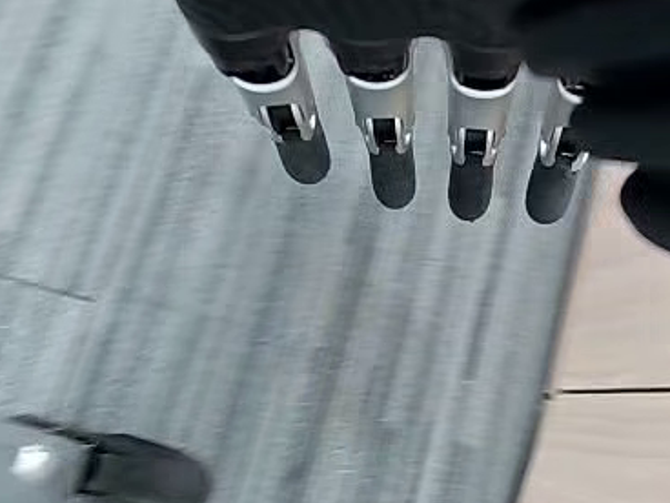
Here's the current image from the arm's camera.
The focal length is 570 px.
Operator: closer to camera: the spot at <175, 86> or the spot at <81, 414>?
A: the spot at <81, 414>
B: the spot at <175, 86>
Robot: A
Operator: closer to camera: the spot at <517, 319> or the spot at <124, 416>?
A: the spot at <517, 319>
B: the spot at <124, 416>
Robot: B
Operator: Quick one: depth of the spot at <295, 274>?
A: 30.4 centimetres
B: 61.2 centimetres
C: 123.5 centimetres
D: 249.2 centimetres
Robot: B
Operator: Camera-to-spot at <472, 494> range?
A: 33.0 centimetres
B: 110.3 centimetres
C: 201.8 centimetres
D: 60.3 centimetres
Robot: D
